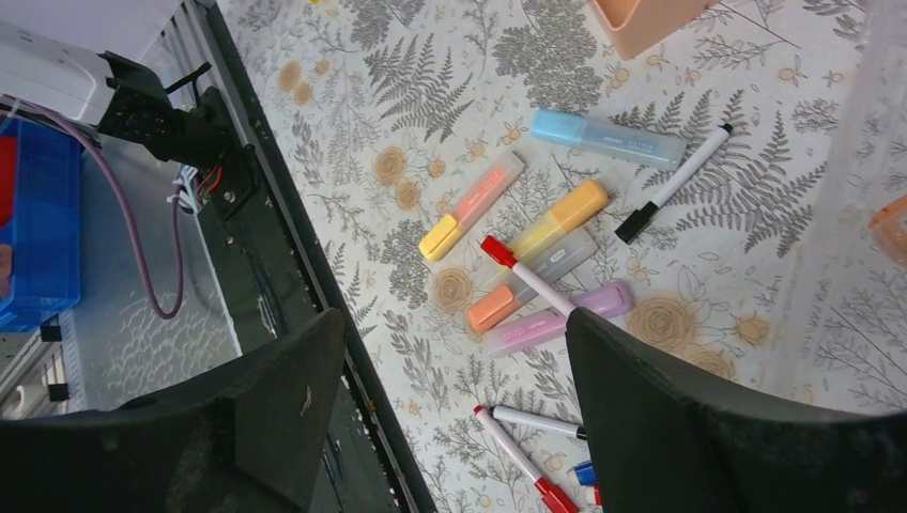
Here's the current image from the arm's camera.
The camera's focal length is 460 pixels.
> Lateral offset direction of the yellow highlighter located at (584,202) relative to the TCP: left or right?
right
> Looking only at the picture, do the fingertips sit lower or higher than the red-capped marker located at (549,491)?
higher
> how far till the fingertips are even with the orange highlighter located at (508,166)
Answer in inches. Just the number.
8.9
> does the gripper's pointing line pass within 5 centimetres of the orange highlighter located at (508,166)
no
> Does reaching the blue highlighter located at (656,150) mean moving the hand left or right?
right
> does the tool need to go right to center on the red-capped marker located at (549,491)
yes
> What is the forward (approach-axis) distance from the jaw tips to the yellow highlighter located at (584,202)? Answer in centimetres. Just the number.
17.3
